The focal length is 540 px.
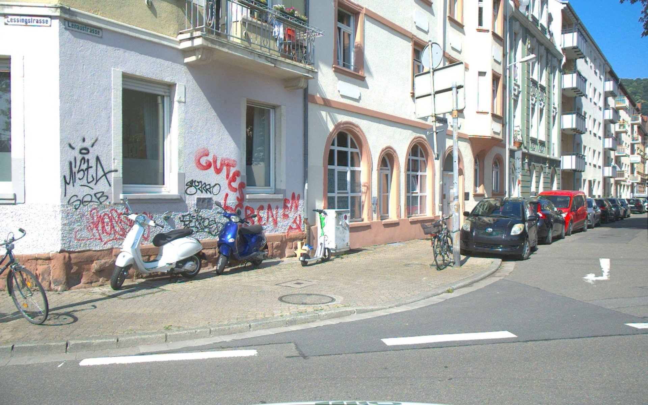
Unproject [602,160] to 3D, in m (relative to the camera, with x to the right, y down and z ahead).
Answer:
(29.45, -3.98, 58.68)

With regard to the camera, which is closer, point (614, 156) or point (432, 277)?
point (432, 277)

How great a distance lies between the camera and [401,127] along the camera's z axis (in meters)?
18.1

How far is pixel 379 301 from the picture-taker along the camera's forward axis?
8.27m

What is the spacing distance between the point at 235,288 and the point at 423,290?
3146 millimetres

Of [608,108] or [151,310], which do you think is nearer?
[151,310]

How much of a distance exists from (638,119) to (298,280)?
84088 mm

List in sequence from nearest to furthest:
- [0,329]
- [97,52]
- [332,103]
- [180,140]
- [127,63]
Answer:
[0,329], [97,52], [127,63], [180,140], [332,103]

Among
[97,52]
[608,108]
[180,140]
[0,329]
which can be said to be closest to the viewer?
[0,329]

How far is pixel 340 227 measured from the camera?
1377cm

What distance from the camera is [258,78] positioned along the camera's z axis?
12.3 meters

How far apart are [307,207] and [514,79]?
67.4 ft

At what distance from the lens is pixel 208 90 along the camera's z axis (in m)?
11.0

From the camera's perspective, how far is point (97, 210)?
342 inches

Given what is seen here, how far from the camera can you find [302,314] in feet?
23.7

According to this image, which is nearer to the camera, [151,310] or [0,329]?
[0,329]

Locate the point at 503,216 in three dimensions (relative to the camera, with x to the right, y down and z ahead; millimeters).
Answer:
(4603, 426, 14420)

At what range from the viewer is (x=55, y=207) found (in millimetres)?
8441

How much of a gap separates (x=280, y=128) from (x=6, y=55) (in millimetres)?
6028

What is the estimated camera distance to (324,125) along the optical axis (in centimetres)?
1437

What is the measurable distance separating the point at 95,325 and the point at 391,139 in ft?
41.0

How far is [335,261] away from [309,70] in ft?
14.1

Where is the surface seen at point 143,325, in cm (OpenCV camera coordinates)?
(-224, 146, 660)
